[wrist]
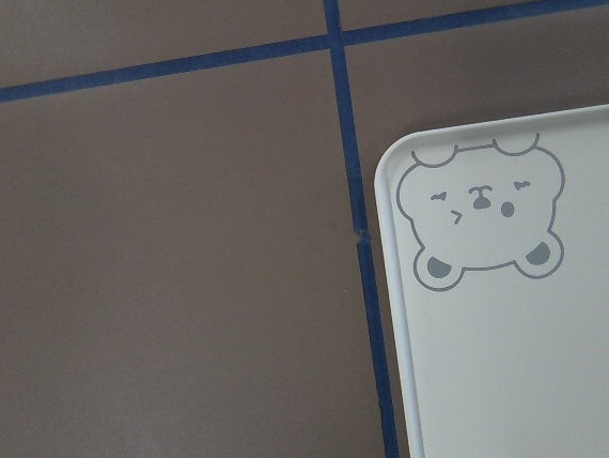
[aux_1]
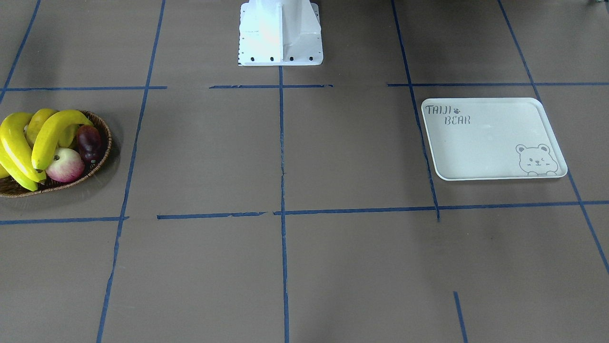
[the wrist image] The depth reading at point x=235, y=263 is 14.0 inches.
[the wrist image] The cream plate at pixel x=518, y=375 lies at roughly 13.7 inches from the camera.
